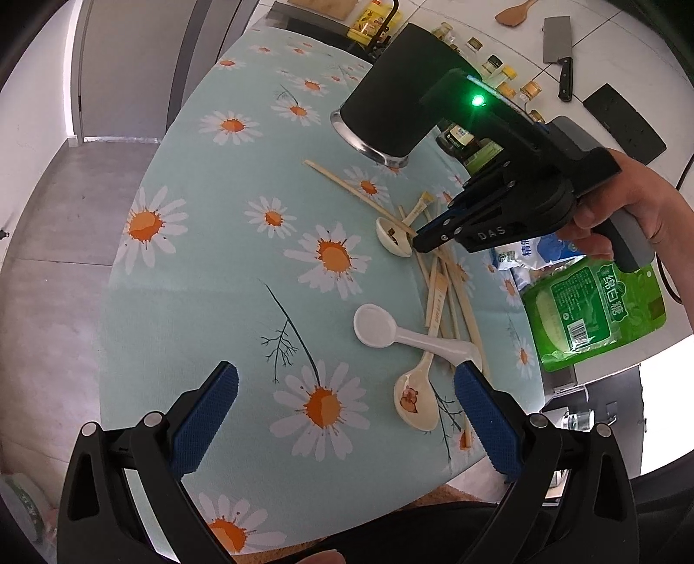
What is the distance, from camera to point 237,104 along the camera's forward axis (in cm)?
21.7

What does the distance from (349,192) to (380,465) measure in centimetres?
23.0

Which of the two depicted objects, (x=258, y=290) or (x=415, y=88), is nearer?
(x=258, y=290)

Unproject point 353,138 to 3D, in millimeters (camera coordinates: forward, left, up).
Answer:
(290, -6, 185)

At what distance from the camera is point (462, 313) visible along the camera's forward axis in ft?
0.859

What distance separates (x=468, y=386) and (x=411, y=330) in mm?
115

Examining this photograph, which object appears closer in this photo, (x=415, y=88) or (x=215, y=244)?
(x=215, y=244)

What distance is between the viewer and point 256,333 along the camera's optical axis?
147 mm

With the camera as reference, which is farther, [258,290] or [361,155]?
[361,155]

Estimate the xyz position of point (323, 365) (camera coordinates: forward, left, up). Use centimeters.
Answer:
(16.0, 1.6, -4.7)

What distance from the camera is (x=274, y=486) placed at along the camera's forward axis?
0.113m

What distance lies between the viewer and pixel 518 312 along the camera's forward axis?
346 millimetres

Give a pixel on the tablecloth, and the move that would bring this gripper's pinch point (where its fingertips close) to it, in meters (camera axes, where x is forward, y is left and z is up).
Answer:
(208, 269), offset (0.015, 0.084, 0.047)

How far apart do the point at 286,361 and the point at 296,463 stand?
2.41 inches

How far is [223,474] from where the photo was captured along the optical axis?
0.337 ft

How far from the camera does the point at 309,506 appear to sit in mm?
116

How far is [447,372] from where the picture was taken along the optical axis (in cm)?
21.5

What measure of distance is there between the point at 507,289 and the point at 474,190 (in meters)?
0.209

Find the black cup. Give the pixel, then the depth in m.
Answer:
[386,109], 0.250 m
